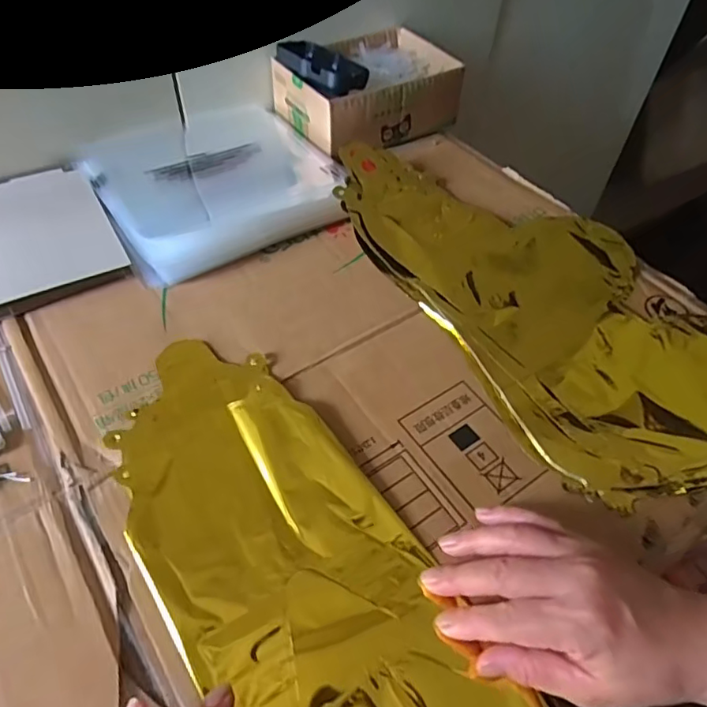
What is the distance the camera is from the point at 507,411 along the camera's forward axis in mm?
415

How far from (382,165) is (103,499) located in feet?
1.326

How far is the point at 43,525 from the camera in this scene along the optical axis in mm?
347

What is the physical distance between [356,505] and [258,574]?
0.073 m

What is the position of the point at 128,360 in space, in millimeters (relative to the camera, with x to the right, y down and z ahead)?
(-176, 6, 433)

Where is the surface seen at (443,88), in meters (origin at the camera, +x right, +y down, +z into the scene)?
(0.104, -0.305, 0.639)

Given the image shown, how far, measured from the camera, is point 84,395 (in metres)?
0.411

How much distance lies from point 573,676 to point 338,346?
269 mm

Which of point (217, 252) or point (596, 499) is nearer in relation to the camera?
point (596, 499)

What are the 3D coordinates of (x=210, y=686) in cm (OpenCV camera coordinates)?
(-7.7, 17.8, 29.7)

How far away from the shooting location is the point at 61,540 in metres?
0.343

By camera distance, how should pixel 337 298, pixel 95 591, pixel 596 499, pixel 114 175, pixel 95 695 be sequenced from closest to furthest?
pixel 95 695
pixel 95 591
pixel 596 499
pixel 337 298
pixel 114 175

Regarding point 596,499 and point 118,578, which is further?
point 596,499

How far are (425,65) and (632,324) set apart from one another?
41.7 cm

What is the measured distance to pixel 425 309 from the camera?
47.2 cm

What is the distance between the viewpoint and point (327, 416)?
40.4 cm

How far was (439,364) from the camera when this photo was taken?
439mm

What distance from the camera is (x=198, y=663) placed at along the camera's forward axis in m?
0.303

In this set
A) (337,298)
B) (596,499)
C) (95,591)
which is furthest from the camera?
(337,298)

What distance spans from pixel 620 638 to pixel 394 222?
375 mm

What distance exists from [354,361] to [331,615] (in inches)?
7.36

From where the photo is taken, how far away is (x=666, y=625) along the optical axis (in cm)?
27.6

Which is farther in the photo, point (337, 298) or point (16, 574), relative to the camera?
point (337, 298)
